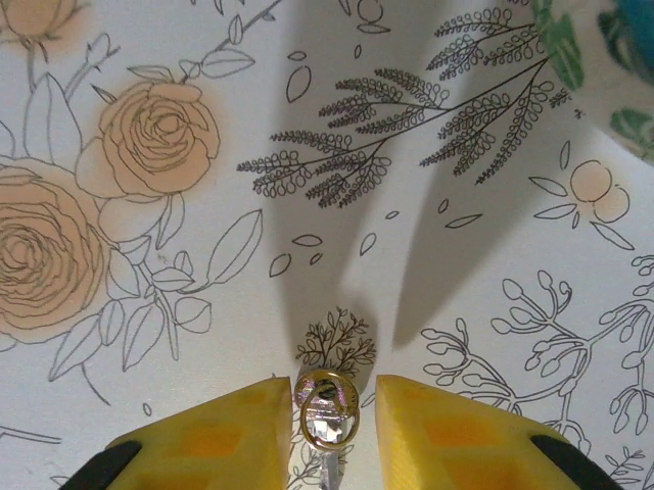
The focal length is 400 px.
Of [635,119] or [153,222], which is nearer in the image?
[635,119]

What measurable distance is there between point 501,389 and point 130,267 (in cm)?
9.6

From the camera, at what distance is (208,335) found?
9.5cm

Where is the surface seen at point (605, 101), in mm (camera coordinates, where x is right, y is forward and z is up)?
(42, 61, 22)

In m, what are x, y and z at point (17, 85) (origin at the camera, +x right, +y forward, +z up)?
(-0.070, 0.088, 0.036)

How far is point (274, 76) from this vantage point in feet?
0.299

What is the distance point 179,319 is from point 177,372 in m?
0.013

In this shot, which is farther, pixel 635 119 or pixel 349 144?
pixel 349 144

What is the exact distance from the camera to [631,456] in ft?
0.340

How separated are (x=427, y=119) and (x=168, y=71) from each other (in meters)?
0.061

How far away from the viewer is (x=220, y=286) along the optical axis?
0.095 metres

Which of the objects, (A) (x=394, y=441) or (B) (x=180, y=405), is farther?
(B) (x=180, y=405)

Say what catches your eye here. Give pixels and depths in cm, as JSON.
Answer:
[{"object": "key", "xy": [325, 434], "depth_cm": 9.4}]

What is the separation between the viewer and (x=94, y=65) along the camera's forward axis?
0.292 ft

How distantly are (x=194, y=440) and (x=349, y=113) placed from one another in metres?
0.074

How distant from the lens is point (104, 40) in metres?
0.089

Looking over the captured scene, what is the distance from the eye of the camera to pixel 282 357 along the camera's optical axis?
97mm

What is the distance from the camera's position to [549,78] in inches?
3.72
